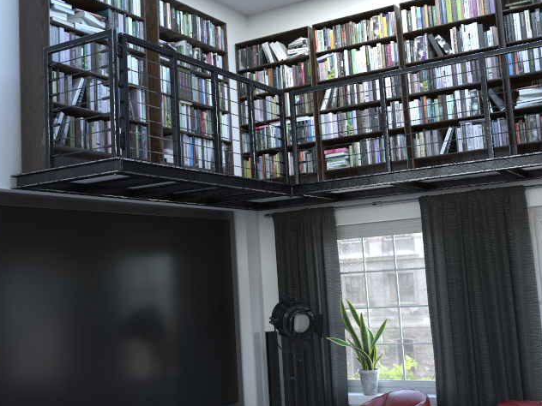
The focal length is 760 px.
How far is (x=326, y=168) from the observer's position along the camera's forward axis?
724cm

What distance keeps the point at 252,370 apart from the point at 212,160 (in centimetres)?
217

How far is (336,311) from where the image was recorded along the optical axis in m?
7.23

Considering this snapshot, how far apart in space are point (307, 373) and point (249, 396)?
2.02 feet

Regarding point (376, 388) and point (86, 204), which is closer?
point (86, 204)

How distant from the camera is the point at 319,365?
725 cm

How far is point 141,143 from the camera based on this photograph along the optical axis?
233 inches

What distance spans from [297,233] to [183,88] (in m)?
1.92

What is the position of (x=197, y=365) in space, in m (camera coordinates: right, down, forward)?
(-0.66, 1.46, 6.91)

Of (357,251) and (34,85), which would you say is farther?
(357,251)

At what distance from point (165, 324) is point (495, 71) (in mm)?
3552

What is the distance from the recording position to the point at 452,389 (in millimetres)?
6622

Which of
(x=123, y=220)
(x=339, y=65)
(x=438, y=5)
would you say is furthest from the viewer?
(x=339, y=65)

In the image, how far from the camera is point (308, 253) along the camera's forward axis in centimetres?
743

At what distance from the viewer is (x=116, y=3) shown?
5.87m

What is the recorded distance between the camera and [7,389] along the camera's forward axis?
16.7ft

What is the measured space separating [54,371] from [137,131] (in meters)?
1.88

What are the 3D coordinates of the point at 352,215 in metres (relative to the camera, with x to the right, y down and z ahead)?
(0.79, 0.12, 7.31)

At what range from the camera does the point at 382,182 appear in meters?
6.18

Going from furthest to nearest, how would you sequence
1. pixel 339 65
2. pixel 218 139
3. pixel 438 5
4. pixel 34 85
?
pixel 339 65
pixel 438 5
pixel 218 139
pixel 34 85

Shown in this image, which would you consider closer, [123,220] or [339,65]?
[123,220]

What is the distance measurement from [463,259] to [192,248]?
2.43 metres

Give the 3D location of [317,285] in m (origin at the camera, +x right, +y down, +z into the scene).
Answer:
(0.45, 0.79, 7.35)
